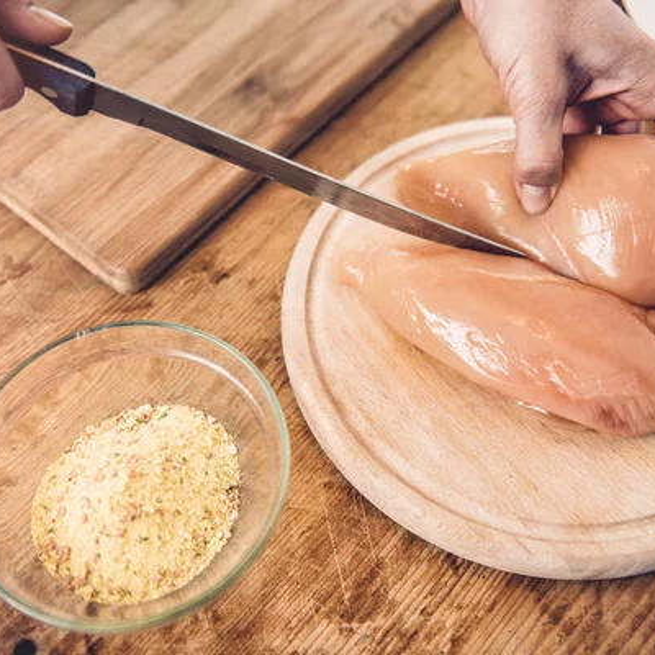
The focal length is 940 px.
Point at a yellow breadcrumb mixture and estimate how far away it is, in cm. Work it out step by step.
Location: (138, 505)
Edges: (51, 572), (228, 434)
Span in the image = √((228 - 51)² + (572 - 434)²) = 224 px
Physical span ≈ 9.5 cm
Distance = focal length × physical span / span in the image = 940 × 9.5 / 224 = 39.9 cm
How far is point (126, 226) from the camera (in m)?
0.503
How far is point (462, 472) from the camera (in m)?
0.425
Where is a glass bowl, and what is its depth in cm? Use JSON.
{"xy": [94, 398], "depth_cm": 45.0}
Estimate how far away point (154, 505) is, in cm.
39.0
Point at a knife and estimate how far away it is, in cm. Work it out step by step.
Location: (221, 144)
Edges: (5, 41), (521, 252)
Span in the image = √((521 - 5)² + (252 - 41)²) = 557 px
Physical span ≈ 23.8 cm
Distance = focal length × physical span / span in the image = 940 × 23.8 / 557 = 40.2 cm
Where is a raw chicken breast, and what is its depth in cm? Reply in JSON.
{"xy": [534, 334], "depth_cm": 42.5}
